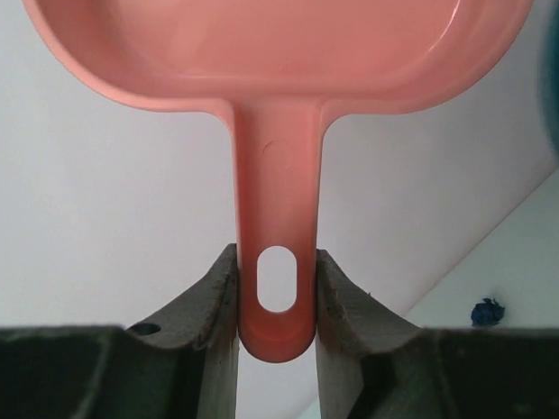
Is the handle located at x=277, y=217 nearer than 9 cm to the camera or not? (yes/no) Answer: no
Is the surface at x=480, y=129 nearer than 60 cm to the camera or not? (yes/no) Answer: yes
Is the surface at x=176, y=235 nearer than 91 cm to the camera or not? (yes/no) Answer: yes
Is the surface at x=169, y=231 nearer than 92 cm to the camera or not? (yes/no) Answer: yes
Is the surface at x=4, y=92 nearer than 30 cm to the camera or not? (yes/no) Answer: no
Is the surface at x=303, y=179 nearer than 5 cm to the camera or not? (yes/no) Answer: no
